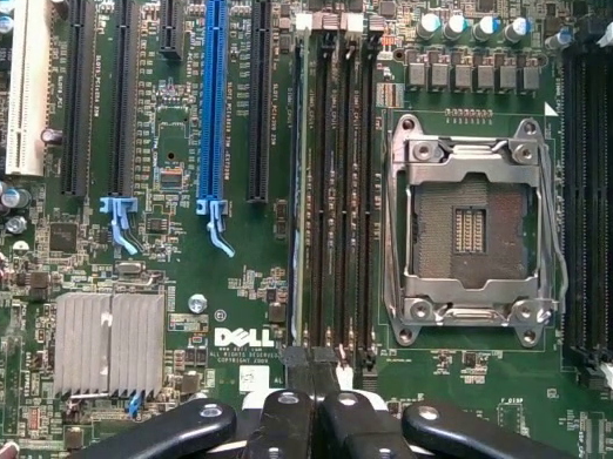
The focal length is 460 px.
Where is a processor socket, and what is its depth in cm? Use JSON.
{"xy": [470, 218], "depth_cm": 20.9}
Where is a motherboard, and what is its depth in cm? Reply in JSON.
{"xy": [170, 247], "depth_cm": 20.9}
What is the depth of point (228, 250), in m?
0.195
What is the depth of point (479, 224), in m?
0.209
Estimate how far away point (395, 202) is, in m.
0.208
